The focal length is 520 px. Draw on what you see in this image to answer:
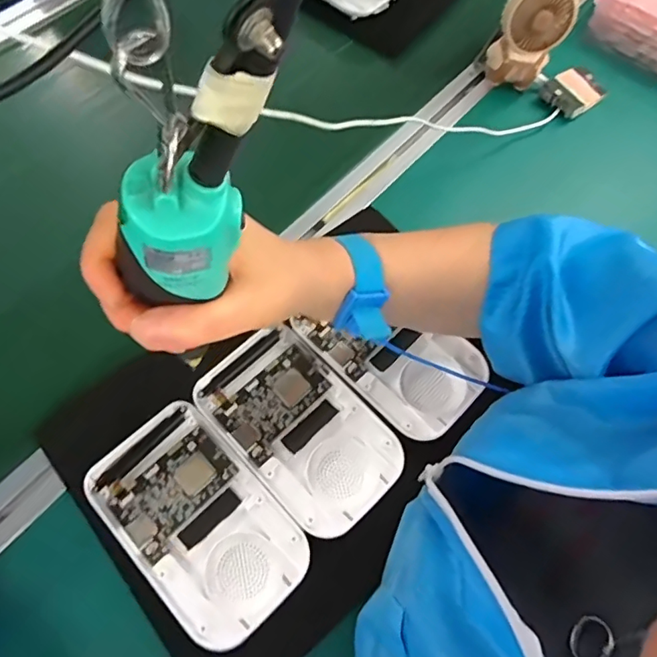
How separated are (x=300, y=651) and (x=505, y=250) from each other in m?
0.30

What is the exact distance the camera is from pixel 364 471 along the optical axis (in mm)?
392

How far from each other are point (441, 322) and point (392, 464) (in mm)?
111

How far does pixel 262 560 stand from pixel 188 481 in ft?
0.26

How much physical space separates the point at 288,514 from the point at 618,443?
21.7 centimetres

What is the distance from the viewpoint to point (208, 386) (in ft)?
1.32

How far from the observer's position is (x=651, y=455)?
0.842 ft

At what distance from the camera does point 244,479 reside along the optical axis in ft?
1.26

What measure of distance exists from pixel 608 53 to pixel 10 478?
0.75 metres

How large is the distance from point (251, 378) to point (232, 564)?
0.14 meters

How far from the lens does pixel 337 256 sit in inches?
11.91

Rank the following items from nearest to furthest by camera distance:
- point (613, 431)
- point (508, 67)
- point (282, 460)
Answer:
point (613, 431) < point (282, 460) < point (508, 67)

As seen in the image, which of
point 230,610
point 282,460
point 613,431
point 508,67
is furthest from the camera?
point 508,67

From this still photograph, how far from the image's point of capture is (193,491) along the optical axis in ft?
1.25

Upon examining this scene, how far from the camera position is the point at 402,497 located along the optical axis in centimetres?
38.4

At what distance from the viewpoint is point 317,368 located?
421mm

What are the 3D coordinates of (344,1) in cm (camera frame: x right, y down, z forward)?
(1.8, -38.0, 60.7)

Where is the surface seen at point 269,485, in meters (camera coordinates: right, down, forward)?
(-0.043, 0.115, 0.381)

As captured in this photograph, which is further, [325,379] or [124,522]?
[325,379]

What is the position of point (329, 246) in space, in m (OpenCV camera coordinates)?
(0.000, -0.048, 0.303)

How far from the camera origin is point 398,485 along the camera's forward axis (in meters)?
0.39

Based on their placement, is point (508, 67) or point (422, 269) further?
point (508, 67)

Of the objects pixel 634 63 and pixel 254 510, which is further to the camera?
pixel 634 63
